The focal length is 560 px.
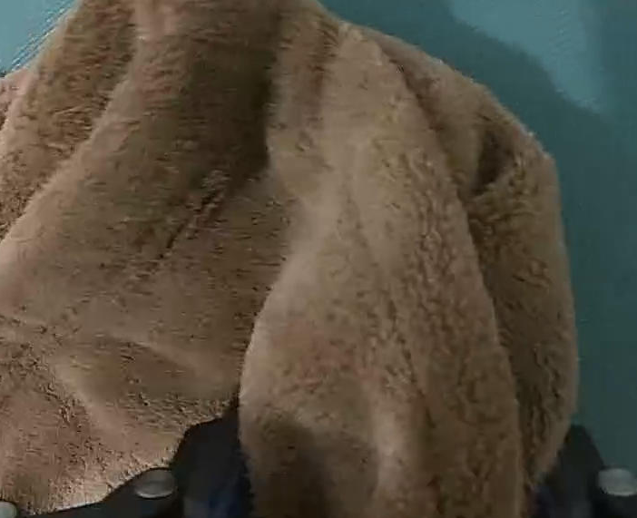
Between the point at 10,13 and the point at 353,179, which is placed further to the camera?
the point at 10,13

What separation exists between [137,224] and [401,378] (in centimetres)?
6.4

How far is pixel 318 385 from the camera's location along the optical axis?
0.09 metres

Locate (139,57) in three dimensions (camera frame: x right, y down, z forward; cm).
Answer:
(-3.8, -4.0, 10.5)

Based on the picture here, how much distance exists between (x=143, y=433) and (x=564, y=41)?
0.14 meters

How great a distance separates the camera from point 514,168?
0.10m

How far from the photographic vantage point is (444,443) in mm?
83

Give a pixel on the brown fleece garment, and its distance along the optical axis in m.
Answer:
[178,250], 0.118 m

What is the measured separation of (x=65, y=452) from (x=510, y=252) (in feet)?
0.39

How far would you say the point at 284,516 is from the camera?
0.10 metres

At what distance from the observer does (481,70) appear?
13.1 cm

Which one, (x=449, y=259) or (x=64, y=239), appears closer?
(x=449, y=259)

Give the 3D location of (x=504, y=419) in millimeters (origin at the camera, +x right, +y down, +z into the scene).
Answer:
(30, 26, 84)

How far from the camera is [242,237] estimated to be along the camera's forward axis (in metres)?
0.12

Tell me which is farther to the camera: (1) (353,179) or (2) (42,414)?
(2) (42,414)

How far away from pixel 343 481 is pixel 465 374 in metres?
0.03

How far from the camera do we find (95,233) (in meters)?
0.11

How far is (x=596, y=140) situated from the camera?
12.8 cm
